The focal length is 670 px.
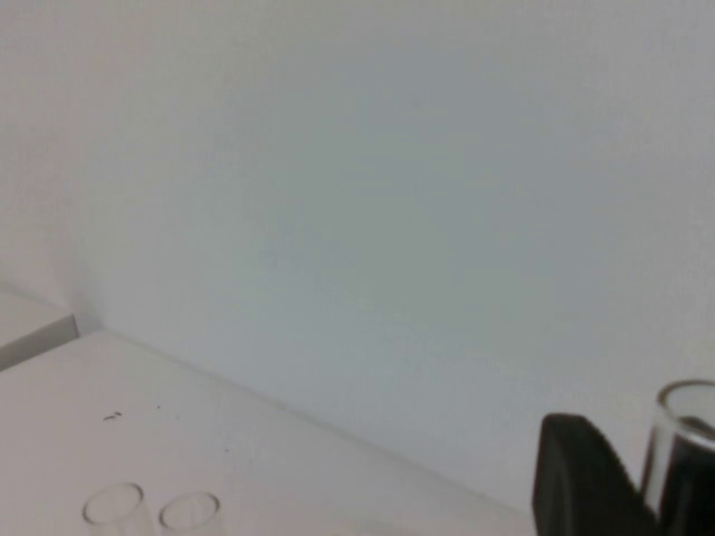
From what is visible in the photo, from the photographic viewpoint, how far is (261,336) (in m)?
0.51

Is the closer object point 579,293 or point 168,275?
point 579,293

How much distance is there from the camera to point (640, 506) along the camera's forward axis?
0.08 metres

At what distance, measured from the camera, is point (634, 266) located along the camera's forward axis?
0.32 metres

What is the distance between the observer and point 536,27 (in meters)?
0.31

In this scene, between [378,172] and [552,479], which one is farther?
[378,172]

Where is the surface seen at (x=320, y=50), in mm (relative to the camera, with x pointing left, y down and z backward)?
(16, -127, -382)

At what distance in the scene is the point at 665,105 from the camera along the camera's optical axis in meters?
0.29

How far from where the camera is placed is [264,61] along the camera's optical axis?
40.9 centimetres

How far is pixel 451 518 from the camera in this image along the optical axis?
0.42 meters

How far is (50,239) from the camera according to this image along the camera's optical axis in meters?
0.64

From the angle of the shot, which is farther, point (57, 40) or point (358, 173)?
point (57, 40)

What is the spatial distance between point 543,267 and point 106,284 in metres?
0.41

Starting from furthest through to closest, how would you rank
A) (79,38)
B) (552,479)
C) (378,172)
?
(79,38)
(378,172)
(552,479)

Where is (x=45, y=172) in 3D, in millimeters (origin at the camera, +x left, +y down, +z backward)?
(267, -91, -600)

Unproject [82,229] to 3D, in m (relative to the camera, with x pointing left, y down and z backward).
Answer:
(0.236, -0.041, -0.603)

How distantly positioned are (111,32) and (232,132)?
0.12m

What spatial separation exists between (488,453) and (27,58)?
467 millimetres

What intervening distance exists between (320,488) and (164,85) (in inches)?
11.56

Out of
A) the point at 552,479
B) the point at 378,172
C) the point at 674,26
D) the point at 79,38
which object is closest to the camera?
the point at 552,479

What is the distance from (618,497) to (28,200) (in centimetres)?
65.0

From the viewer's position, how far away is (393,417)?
0.46 metres

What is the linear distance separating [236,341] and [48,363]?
19.5 cm
